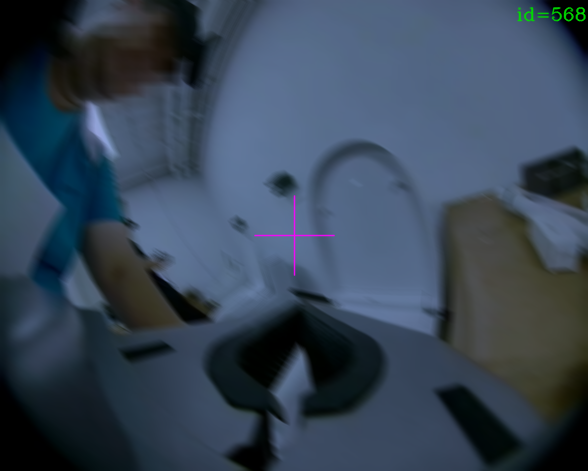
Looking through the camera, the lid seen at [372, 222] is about 40.0 cm away.
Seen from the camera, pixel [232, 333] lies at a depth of 6.8 cm.
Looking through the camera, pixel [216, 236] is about 251.6 cm away.
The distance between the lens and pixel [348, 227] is 46.6 cm.
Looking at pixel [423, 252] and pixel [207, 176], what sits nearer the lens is pixel [423, 252].
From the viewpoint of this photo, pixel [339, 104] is 49.5 cm away.
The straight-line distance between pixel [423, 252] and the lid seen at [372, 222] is 16.4 cm.
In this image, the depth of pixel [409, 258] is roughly 33.7 cm.
